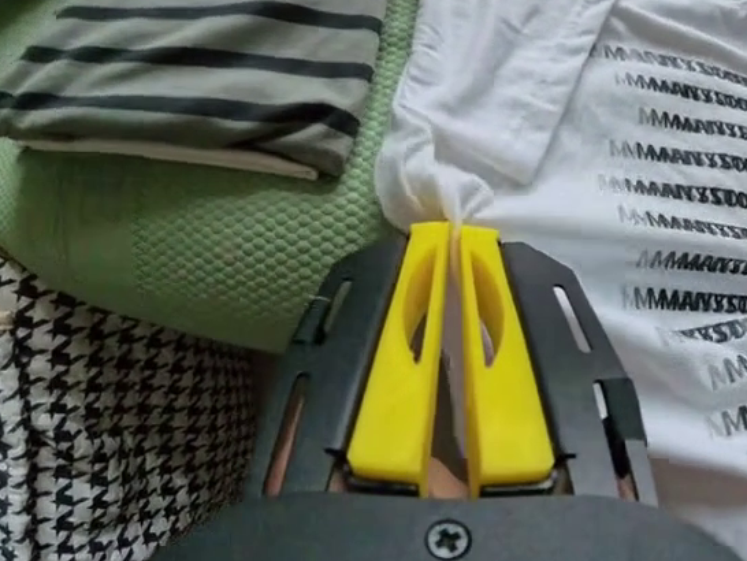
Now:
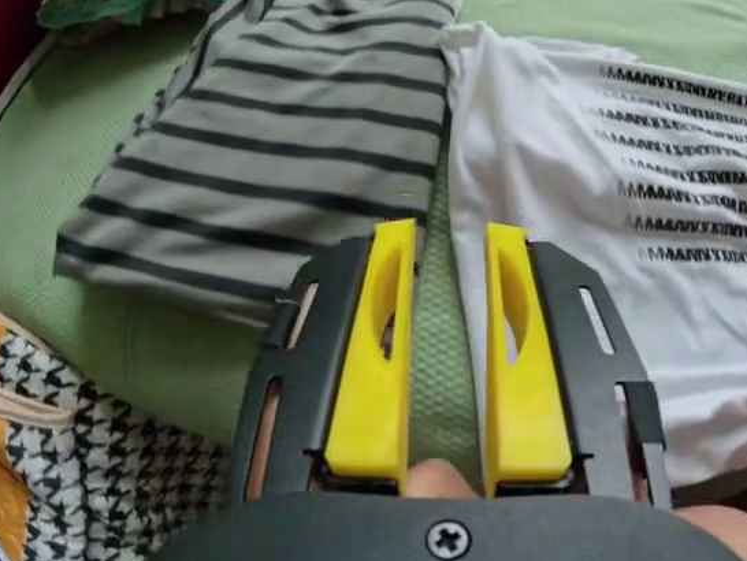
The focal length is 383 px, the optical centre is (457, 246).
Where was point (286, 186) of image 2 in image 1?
[229, 3]
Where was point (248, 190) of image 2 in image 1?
[190, 13]
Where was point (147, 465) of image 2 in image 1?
[95, 376]
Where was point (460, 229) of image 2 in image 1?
[421, 35]
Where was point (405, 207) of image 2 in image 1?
[358, 14]
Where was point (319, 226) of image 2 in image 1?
[261, 36]
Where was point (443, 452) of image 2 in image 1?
hidden
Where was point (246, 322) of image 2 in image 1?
[179, 154]
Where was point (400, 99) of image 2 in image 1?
out of view
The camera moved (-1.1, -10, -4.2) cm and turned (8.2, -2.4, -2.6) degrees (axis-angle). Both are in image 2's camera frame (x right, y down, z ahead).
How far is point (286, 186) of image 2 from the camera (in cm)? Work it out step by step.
In image 1: (229, 3)
Lens distortion: too large to triangulate
Depth ≈ 28.5 cm
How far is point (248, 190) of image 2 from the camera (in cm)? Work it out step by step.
In image 1: (190, 13)
Lens distortion: too large to triangulate
Depth ≈ 27.9 cm
